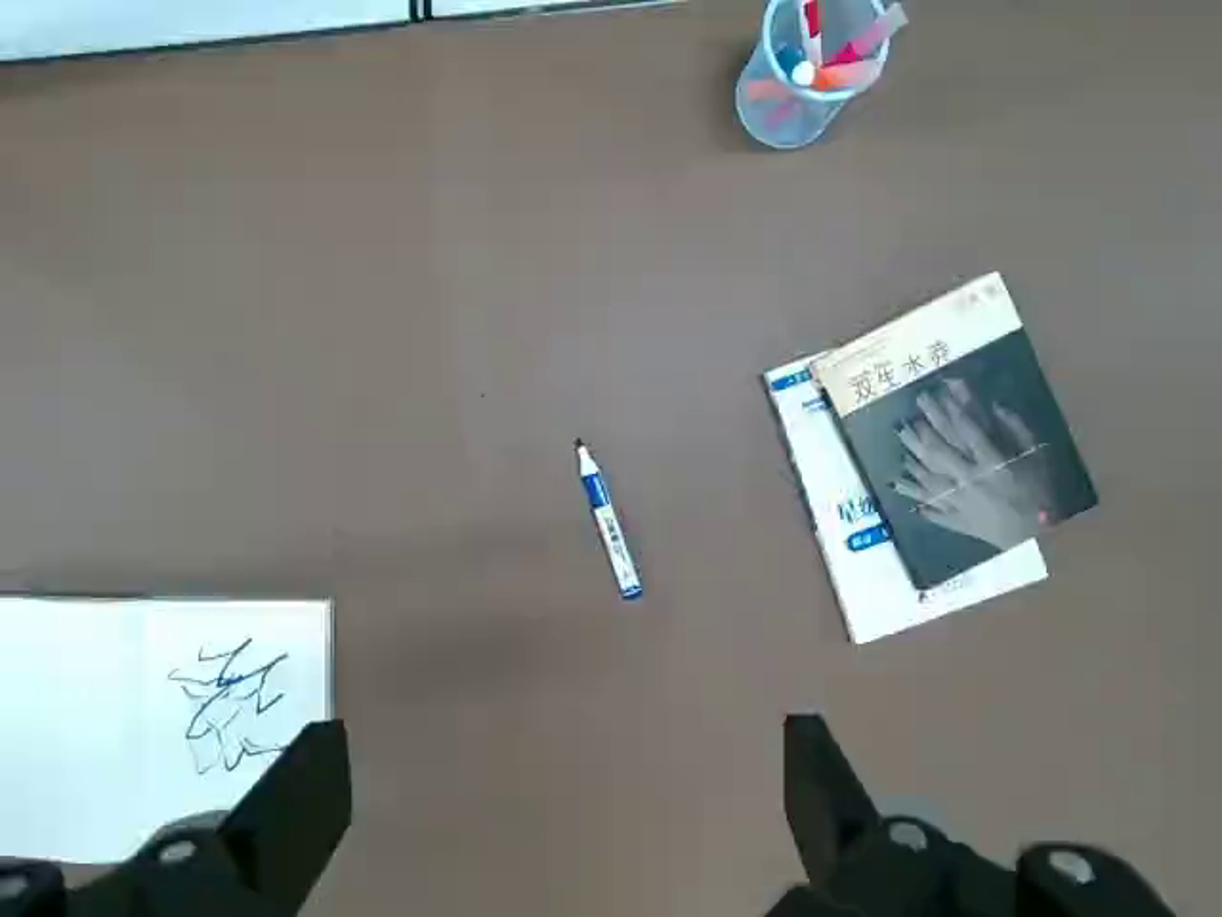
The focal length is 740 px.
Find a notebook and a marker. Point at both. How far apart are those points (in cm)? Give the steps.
Notebook: at (165, 726), depth ≈ 59.5 cm
Marker: at (611, 520), depth ≈ 59.8 cm
Difference across the image ≈ 40.0 cm
Depth difference = 59.8 - 59.5 = 0.3 cm
Distance = sqrt(difference across the image^2 + depth difference^2) = sqrt(40.0^2 + 0.3^2) = 40.0 cm
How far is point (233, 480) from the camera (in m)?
0.600
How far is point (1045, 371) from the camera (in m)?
0.619
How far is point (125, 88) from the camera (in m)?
0.589
